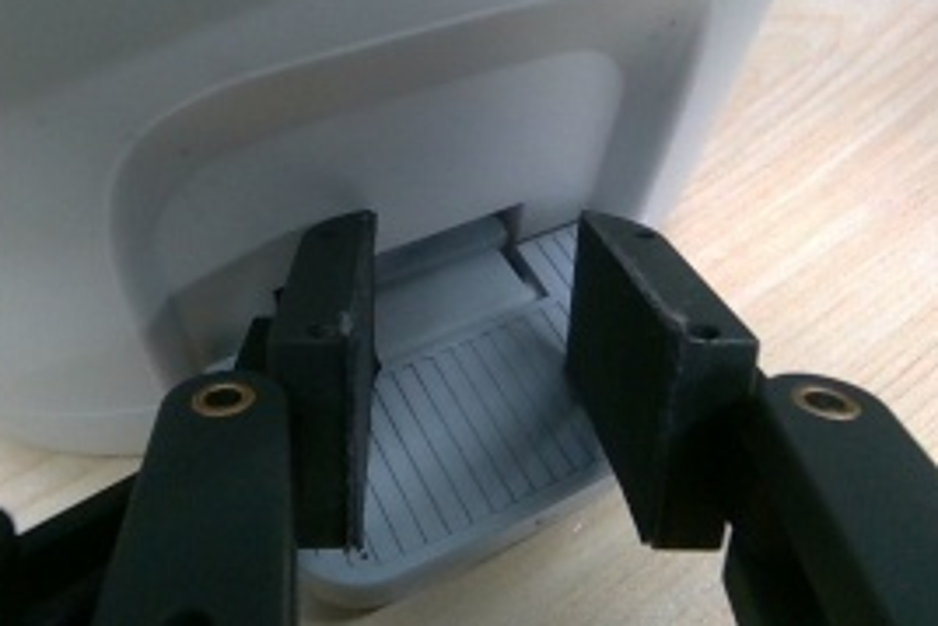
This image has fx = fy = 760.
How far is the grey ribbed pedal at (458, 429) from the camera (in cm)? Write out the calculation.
True size ≈ 2.6 cm
Edge pixels: (396, 358), (541, 524)
Apparent size = √((541 - 396)² + (524 - 358)²) = 220 px
Distance = focal length × true size / apparent size = 760 × 2.6 / 220 = 9.0 cm
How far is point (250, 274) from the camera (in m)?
0.08
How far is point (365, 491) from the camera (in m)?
0.09
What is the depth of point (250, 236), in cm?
8.1
